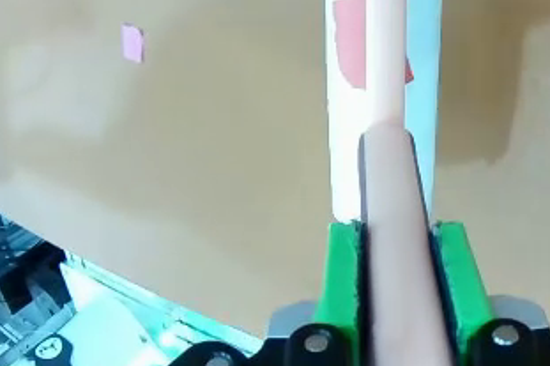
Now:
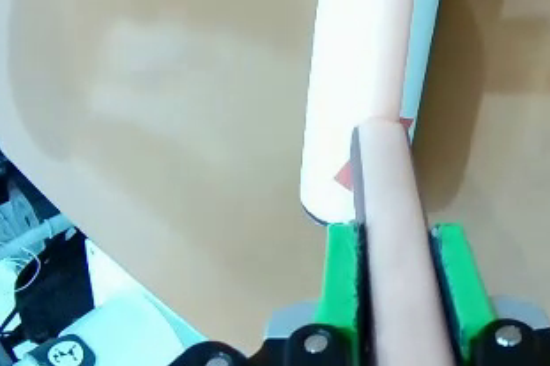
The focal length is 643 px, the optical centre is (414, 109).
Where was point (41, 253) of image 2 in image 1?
hidden
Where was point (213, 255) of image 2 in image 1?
[100, 199]
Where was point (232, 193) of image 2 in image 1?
[93, 143]
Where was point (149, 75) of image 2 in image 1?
[35, 82]
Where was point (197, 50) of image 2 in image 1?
[52, 51]
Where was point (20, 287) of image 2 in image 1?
out of view
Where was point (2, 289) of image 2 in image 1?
out of view
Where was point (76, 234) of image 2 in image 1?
hidden
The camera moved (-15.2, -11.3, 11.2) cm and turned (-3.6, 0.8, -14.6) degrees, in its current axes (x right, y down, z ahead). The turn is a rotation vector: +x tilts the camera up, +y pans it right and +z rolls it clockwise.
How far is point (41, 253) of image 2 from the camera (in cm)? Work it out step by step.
Same point in image 1: hidden, so can't triangulate
Depth by eye ~ 157.6 cm
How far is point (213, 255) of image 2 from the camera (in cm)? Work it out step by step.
Same point in image 1: (100, 199)
Lens distortion: too large to triangulate
Depth by eye ~ 37.1 cm
